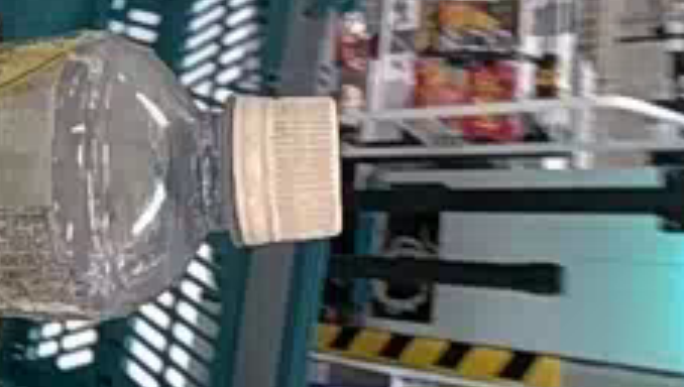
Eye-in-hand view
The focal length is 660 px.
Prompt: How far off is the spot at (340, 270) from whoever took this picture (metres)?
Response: Around 1.84 meters.

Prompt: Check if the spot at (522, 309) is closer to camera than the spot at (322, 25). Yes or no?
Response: No.

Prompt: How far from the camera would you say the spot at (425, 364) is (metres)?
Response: The camera is 2.11 meters from the spot at (425, 364).

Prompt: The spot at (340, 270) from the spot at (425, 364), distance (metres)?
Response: I get 0.49 meters.

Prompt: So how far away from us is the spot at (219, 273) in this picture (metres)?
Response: 0.38 meters, roughly.

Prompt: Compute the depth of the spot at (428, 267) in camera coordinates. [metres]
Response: The depth is 1.67 meters.

